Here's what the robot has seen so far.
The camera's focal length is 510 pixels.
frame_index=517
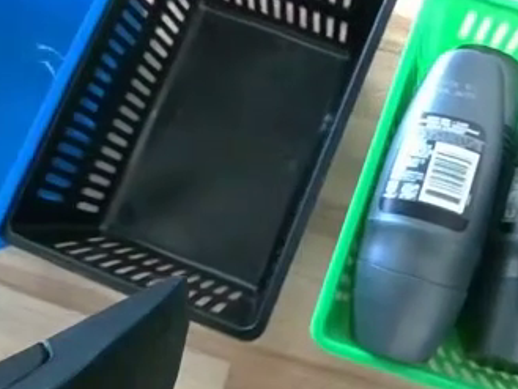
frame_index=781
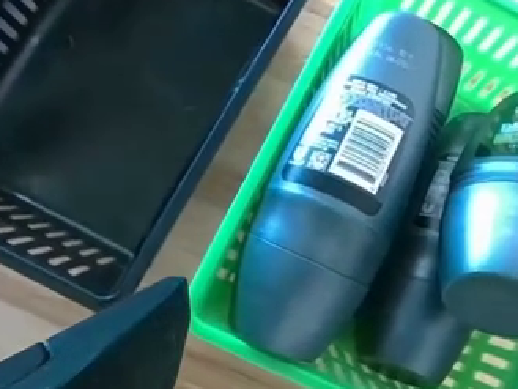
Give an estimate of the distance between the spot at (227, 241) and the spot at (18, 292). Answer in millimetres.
approximately 105 mm
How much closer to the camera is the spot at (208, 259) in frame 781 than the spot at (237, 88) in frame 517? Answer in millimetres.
102 mm
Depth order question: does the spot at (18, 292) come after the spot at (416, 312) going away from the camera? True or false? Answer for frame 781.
true
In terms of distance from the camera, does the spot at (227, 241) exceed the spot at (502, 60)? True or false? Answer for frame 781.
false
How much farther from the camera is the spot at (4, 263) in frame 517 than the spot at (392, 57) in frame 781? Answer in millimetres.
110 mm
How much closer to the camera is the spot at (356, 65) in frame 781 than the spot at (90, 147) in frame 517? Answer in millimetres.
79 mm
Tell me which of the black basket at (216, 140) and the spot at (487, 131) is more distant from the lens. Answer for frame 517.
the black basket at (216, 140)
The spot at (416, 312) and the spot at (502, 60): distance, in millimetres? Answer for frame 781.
approximately 110 mm
